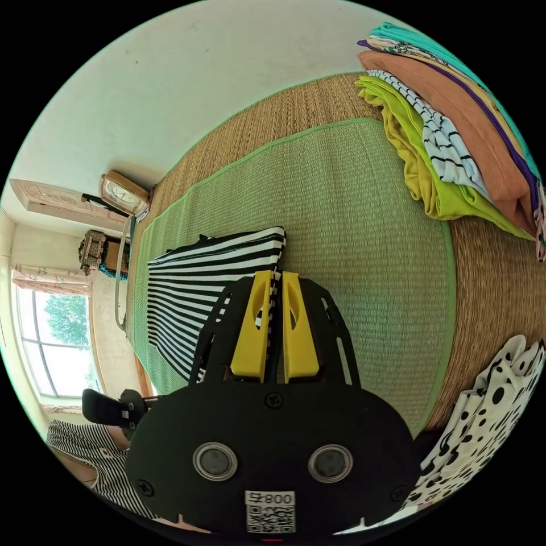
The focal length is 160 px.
Question: is the spot at 207,174 more distant from the lens than the spot at 306,225
True or false?
Answer: true

Question: Give me the depth of the spot at 323,219. Round it. Reply in plain English.
Answer: Estimated at 19cm.

Question: Is it the spot at 232,236 or the spot at 314,190 that's farther from the camera? Reply in plain English.
Answer: That's the spot at 232,236.

Question: Assess if the spot at 404,291 is at a larger distance from the camera than the spot at 278,176. True or false?
Answer: false

Question: Straight-line distance, the spot at 314,190 to the spot at 323,219? Round it. Reply in plain English.
Answer: About 5cm.

